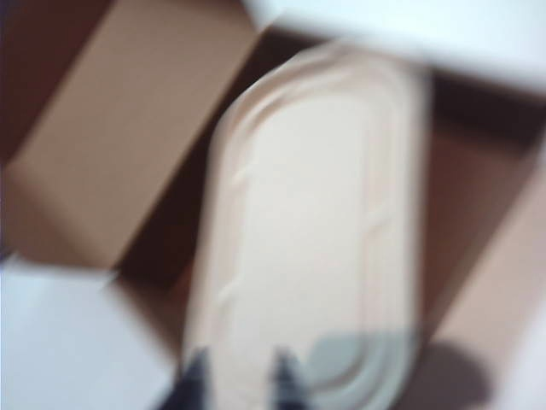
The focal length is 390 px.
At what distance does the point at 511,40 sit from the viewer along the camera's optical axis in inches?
9.51

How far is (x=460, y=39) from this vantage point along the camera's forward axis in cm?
25.8

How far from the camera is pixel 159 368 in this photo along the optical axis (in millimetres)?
293

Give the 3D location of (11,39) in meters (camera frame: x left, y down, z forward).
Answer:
(0.218, -0.135, 0.314)

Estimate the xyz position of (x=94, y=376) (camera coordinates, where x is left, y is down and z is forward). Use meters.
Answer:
(0.153, 0.140, 0.321)

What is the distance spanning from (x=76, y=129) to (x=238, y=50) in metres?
0.17

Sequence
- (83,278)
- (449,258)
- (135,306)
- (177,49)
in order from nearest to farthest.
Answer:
(449,258), (135,306), (177,49), (83,278)

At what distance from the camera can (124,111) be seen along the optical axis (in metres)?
0.32

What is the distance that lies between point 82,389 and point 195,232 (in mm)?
163

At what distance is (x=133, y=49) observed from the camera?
1.092 feet

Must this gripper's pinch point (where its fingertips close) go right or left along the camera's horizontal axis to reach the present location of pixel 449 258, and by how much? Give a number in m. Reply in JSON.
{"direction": "right", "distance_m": 0.106}

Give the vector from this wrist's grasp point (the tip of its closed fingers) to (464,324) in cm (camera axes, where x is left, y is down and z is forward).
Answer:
(-10.9, 2.6, 11.6)

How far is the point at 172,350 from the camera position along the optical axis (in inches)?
9.58

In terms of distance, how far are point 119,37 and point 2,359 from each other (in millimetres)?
332

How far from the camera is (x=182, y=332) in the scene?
10.62 inches

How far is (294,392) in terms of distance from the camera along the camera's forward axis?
80 mm

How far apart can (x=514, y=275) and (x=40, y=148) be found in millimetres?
386

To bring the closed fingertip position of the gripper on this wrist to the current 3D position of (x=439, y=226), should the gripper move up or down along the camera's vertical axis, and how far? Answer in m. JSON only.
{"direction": "up", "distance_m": 0.026}

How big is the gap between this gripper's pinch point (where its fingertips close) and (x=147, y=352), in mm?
241

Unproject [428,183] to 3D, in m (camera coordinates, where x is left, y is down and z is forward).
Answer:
(-0.091, -0.014, 0.239)

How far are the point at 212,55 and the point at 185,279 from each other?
0.569ft

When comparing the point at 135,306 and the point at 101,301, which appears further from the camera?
the point at 101,301

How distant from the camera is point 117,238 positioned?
0.28 metres

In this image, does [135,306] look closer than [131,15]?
Yes

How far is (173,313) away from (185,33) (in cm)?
21.7

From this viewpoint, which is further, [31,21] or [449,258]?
[31,21]

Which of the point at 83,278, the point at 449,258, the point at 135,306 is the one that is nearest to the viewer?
the point at 449,258
